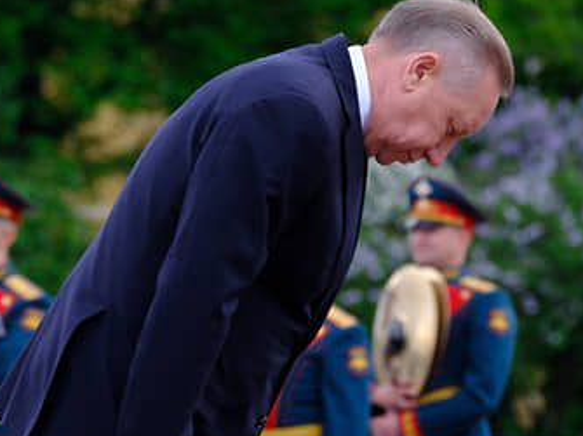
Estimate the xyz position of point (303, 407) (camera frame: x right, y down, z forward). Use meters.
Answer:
(0.05, 0.76, 17.31)

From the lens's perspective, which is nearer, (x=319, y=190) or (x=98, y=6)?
(x=319, y=190)

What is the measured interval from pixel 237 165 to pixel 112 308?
0.48m

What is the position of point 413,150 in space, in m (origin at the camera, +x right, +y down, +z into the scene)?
(0.25, -0.14, 8.95)

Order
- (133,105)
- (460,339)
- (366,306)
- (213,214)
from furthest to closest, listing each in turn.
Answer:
(133,105)
(366,306)
(460,339)
(213,214)

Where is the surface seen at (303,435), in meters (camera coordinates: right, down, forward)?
(0.05, 0.87, 17.28)

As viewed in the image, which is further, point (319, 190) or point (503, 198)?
point (503, 198)

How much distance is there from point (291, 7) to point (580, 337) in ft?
35.8

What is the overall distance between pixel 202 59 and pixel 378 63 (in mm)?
47765

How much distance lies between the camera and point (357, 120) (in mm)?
8750

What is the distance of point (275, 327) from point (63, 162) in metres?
45.3

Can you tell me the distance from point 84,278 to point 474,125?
0.87m

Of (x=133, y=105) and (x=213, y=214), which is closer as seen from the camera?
(x=213, y=214)

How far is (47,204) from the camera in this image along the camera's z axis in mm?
51222

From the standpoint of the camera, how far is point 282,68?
8602 millimetres

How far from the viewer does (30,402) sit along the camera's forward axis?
877 cm

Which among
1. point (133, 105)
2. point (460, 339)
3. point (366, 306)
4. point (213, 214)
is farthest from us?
point (133, 105)

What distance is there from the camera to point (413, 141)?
350 inches

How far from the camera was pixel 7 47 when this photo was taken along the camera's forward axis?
2202 inches

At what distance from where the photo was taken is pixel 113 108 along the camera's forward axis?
58021mm

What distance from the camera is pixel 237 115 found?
838cm

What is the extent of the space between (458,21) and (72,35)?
47812 millimetres

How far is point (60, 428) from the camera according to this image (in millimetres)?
8649
